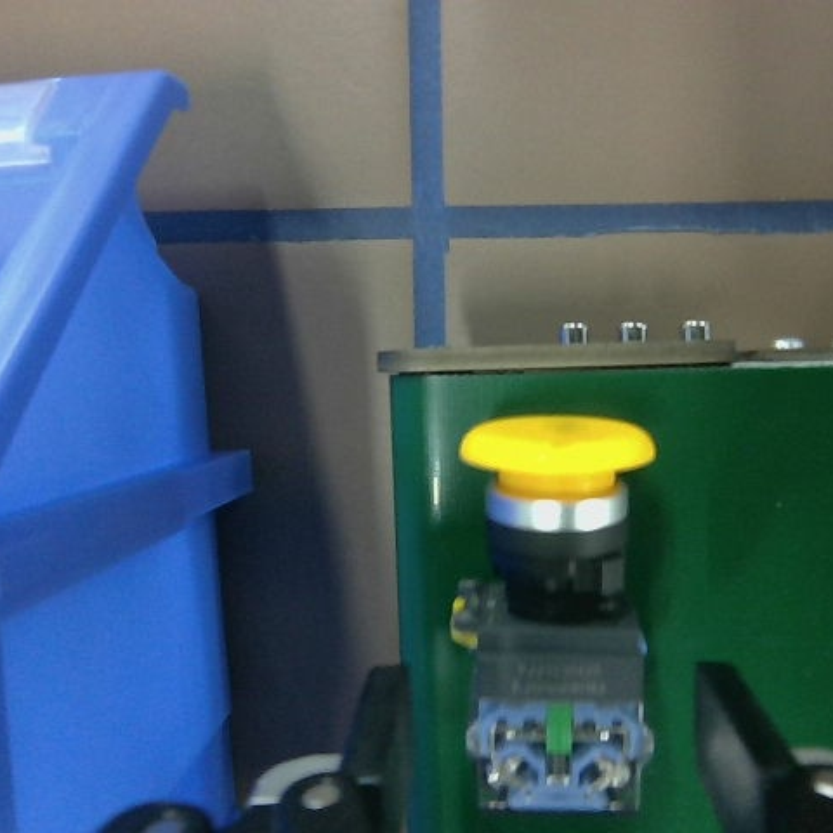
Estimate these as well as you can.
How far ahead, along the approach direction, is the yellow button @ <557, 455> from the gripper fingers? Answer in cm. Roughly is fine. 1
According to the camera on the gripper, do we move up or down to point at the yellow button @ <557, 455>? up
